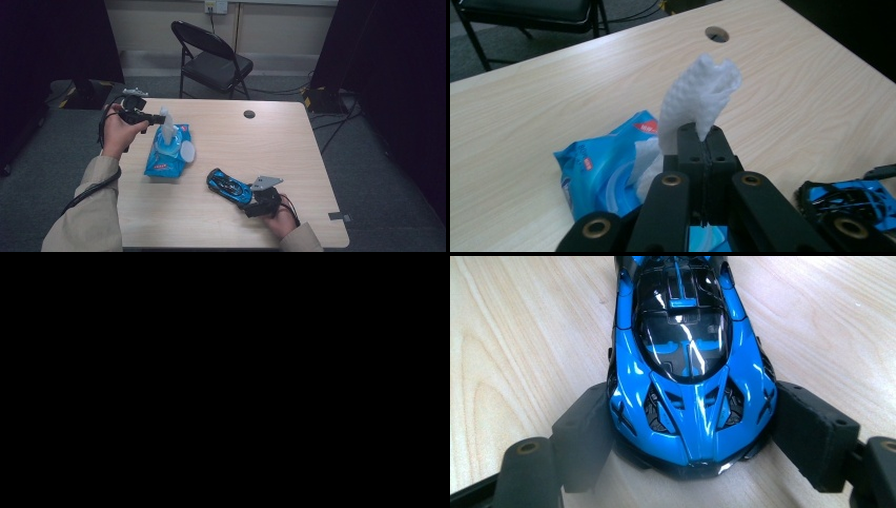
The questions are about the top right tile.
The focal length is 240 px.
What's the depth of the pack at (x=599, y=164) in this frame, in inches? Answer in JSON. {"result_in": 8.0}
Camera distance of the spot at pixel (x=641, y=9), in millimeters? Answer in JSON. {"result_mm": 1557}
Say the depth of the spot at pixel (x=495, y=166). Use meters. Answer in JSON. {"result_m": 0.259}
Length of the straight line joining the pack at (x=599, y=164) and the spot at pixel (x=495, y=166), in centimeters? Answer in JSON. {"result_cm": 14.5}
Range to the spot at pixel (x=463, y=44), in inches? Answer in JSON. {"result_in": 46.6}
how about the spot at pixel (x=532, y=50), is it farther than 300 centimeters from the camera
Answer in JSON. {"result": false}
